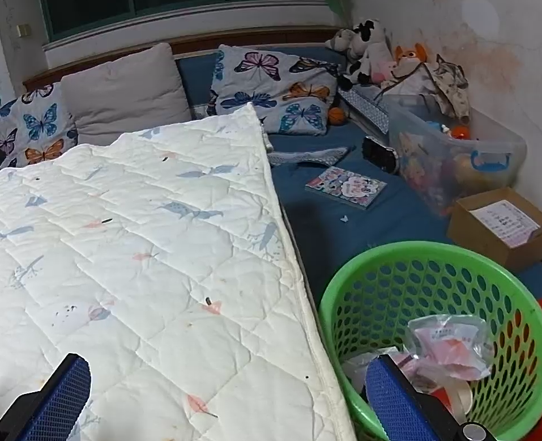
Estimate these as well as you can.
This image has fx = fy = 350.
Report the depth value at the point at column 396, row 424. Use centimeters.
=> 8.3 centimeters
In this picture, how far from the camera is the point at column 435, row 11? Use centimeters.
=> 106.8 centimeters
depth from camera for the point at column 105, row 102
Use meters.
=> 1.488 meters
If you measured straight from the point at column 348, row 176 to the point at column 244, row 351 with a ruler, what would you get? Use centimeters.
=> 93.0 centimeters
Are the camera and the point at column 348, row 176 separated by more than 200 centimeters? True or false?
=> False
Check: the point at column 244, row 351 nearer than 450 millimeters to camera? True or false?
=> True
